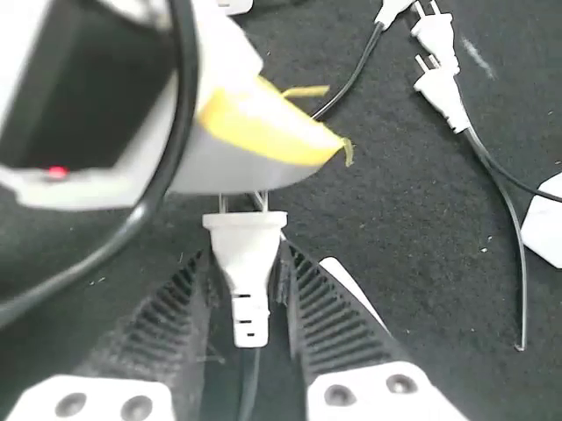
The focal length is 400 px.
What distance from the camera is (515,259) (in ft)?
0.72

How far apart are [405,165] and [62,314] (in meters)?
0.18

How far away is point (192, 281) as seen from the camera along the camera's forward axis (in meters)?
0.10

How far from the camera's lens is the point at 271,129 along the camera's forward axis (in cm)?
8.6

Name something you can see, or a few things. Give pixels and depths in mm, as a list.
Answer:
- white two-prong plug [243, 279]: 118 mm

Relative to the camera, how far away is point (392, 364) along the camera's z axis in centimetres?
8.0

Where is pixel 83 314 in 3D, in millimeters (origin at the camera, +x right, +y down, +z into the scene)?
(-80, 45, 167)

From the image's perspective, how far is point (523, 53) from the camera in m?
0.28

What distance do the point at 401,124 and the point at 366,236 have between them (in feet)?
0.24

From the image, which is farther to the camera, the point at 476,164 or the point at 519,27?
the point at 519,27

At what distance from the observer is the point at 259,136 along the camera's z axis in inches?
3.30

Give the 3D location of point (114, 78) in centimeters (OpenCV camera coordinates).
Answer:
(-2.5, -2.0, 6.2)

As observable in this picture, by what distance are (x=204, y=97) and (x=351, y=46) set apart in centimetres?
19.8

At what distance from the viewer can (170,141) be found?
0.07 m

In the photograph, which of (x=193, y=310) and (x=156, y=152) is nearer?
(x=156, y=152)

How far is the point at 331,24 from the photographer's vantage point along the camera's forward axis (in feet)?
0.81

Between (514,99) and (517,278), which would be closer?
(517,278)
